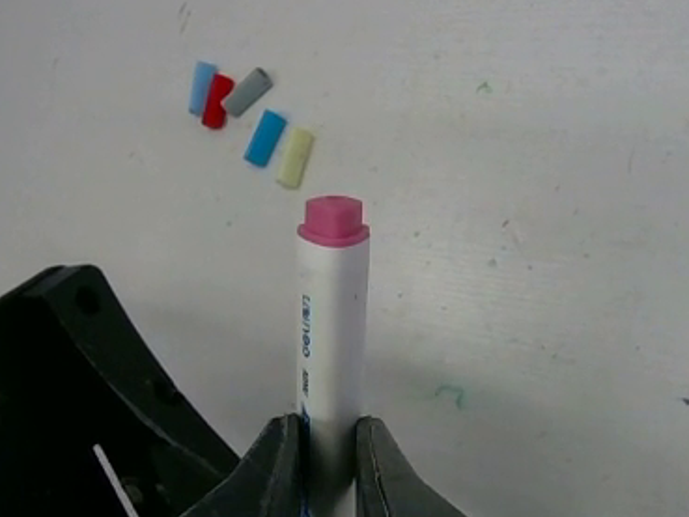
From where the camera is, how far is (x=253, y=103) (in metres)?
0.43

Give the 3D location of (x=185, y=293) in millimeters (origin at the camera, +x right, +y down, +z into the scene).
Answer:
(-92, 21, 426)

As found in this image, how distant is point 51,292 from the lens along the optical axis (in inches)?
7.26

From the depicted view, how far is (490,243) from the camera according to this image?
1.109ft

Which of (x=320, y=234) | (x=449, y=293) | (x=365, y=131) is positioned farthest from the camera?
(x=365, y=131)

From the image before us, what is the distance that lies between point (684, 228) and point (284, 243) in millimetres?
196

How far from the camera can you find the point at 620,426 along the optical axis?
0.956ft

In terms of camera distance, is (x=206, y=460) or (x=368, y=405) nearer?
(x=206, y=460)

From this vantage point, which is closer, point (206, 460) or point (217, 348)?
point (206, 460)

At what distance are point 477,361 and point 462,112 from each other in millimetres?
121

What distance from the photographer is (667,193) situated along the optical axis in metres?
0.30

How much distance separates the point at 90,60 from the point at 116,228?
134 millimetres

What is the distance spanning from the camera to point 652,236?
0.30 meters

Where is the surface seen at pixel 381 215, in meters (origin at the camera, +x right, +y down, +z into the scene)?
(0.018, -0.021, 0.371)

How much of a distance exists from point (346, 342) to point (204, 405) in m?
0.29

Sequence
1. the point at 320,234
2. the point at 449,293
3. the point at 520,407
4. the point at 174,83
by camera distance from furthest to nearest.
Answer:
the point at 174,83 > the point at 449,293 > the point at 520,407 > the point at 320,234

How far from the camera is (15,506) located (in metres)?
0.18

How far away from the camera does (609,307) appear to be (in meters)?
0.30

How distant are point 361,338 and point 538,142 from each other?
0.23 m

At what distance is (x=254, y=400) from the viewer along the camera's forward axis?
383 mm

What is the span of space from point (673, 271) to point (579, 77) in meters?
0.10

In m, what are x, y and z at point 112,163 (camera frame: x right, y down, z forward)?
(-0.152, -0.062, 0.484)

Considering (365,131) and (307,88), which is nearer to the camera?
(365,131)
